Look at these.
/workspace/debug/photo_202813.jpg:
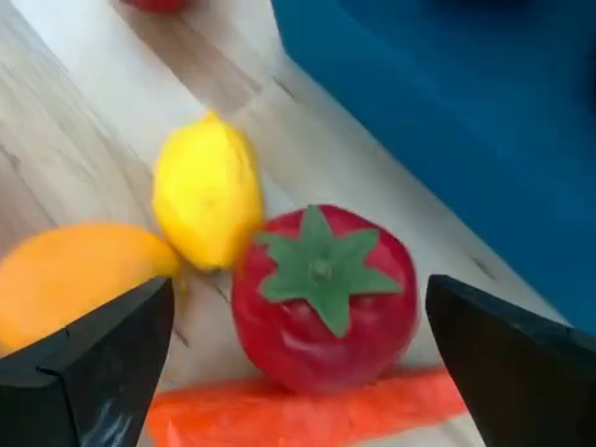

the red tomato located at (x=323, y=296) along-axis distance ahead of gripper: 12 mm
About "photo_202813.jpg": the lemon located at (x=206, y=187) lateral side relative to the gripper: Left
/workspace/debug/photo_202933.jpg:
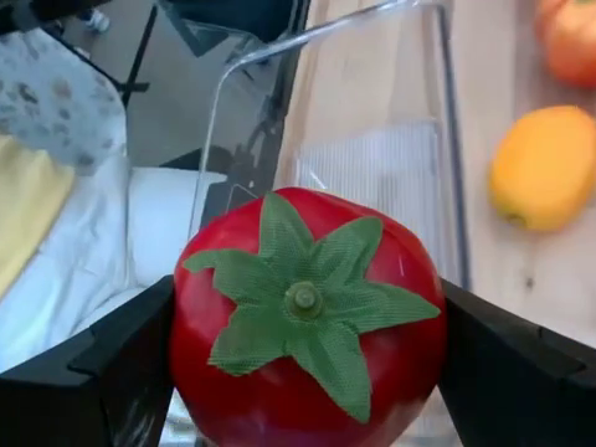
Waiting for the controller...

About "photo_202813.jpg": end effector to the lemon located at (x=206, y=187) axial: 56 mm
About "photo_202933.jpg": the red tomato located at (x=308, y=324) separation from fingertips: 30 mm
